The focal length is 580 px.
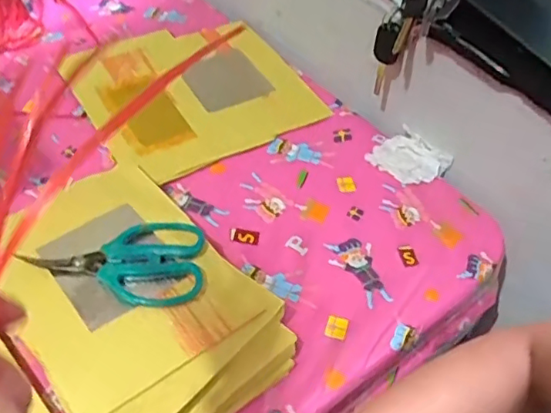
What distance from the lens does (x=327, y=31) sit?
2.239ft

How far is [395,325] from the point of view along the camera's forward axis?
0.511m

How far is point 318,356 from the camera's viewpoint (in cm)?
48.7

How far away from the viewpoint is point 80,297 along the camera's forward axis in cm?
47.2

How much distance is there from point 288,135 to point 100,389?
13.80 inches

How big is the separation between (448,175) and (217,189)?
0.820ft

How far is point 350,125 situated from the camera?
2.232 ft

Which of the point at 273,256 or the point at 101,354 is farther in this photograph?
the point at 273,256

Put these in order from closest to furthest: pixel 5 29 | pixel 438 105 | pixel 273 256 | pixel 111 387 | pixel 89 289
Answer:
pixel 111 387
pixel 89 289
pixel 273 256
pixel 438 105
pixel 5 29

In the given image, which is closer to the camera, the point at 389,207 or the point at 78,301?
the point at 78,301

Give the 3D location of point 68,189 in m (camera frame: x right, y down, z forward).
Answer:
(-0.213, -0.018, 0.602)

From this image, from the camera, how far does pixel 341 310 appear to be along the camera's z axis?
51.8 cm

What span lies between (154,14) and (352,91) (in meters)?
0.322

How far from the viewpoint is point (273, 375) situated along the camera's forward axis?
46.5 centimetres

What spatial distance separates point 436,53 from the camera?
0.584 meters

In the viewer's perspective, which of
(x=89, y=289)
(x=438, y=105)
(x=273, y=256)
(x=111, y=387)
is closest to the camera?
(x=111, y=387)

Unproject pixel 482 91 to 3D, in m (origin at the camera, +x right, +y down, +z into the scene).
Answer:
(0.199, -0.111, 0.560)

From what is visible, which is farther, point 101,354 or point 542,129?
point 542,129

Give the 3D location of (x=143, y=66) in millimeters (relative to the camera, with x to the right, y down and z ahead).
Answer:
(-168, -179, 745)

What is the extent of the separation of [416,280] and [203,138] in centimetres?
28.4

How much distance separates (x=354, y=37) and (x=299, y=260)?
0.272 m

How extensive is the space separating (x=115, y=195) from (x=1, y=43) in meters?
0.330

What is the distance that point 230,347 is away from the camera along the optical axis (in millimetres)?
459
